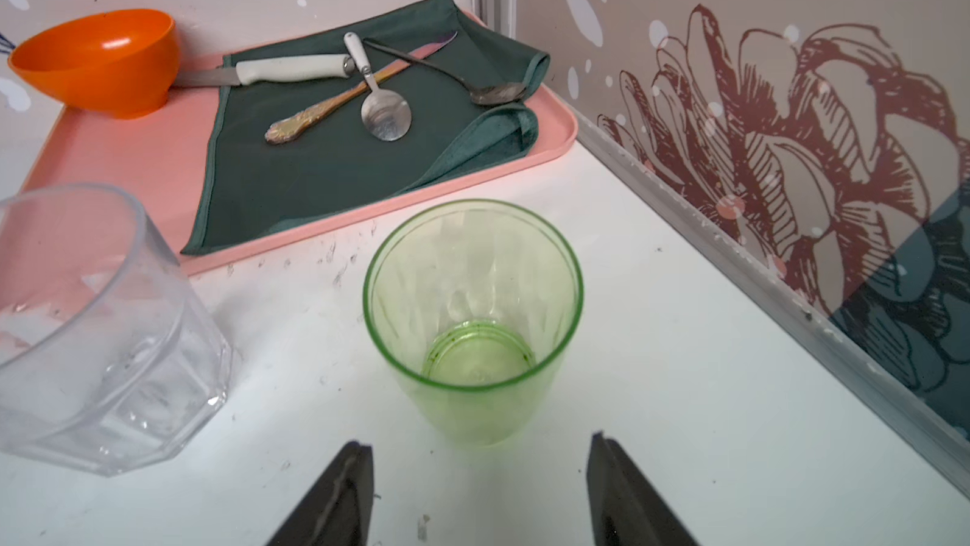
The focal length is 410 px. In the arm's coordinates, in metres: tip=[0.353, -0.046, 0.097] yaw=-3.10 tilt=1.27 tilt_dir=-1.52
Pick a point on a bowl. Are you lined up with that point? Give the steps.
Bowl: at (82, 73)
Where the gripper would land, going straight down: (481, 545)
Error right in the picture ≈ -0.291 m
Error up in the picture ≈ 0.248 m
Picture right, in the arm's axes = (cos(yaw), sin(yaw)) = (cos(-3.10), sin(-3.10)) = (-0.999, -0.042)
Picture up, in the arm's axes = (-sin(yaw), cos(yaw)) = (0.042, -0.999)
Move = error right * picture right + error up * picture up = -0.291 * (-0.999, -0.042) + 0.248 * (0.042, -0.999) = (0.301, -0.236) m
Goal = tip + move = (0.353, -0.046) + (0.301, -0.236) = (0.654, -0.282) m
Length of the move = sqrt(0.301^2 + (-0.236)^2) = 0.382 m
Lined up (within 0.02 m)? 0.382 >= 0.02, so no
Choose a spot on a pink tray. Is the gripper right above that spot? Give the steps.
Pink tray: at (147, 155)
Where the gripper would land, going straight down: (481, 545)
Error right in the picture ≈ -0.262 m
Error up in the picture ≈ 0.229 m
Picture right, in the arm's axes = (cos(yaw), sin(yaw)) = (cos(-3.10), sin(-3.10)) = (-0.999, -0.042)
Picture up, in the arm's axes = (-sin(yaw), cos(yaw)) = (0.042, -0.999)
Move = error right * picture right + error up * picture up = -0.262 * (-0.999, -0.042) + 0.229 * (0.042, -0.999) = (0.271, -0.218) m
Goal = tip + move = (0.353, -0.046) + (0.271, -0.218) = (0.624, -0.264) m
Length of the move = sqrt(0.271^2 + (-0.218)^2) = 0.348 m
Lined up (within 0.02 m)? 0.348 >= 0.02, so no
